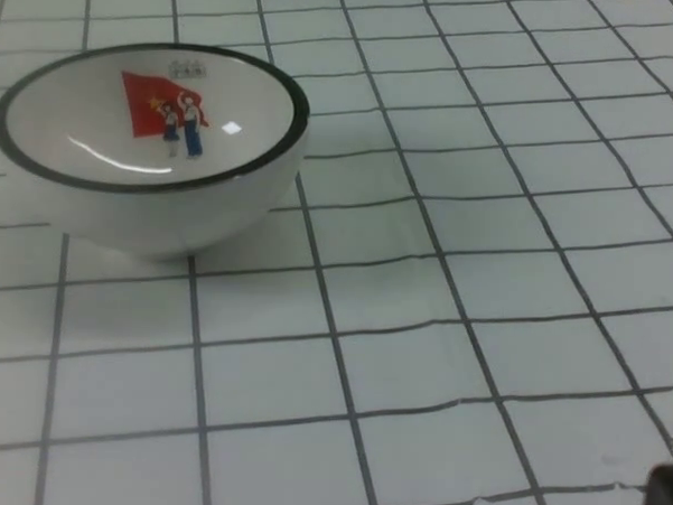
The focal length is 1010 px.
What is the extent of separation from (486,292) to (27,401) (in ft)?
0.537

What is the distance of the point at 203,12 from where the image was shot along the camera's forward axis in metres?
0.549

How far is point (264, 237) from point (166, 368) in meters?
0.080

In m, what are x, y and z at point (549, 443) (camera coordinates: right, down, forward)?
(0.066, 0.059, 0.313)

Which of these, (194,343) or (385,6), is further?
(385,6)

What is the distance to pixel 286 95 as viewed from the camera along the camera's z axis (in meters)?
0.379

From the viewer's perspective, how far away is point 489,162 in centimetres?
44.1

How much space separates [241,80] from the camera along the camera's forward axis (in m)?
0.401

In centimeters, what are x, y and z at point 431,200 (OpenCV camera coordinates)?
(3.9, -2.1, 41.6)

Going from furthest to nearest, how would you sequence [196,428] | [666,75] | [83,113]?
[666,75] > [83,113] > [196,428]

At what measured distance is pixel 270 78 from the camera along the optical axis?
392 mm

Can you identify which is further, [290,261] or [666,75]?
[666,75]

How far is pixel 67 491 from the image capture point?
0.950 ft

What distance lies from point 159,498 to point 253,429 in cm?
3.8

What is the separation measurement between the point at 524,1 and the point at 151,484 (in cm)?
38.9

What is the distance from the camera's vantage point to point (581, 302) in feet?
1.206

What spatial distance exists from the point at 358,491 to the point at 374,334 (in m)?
0.069

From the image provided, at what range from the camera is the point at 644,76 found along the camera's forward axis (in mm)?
513

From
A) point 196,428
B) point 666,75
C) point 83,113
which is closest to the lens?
point 196,428

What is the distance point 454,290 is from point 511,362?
0.040 metres

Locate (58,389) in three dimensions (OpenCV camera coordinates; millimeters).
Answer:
(-88, 43, 321)

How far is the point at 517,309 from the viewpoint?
1.193 ft
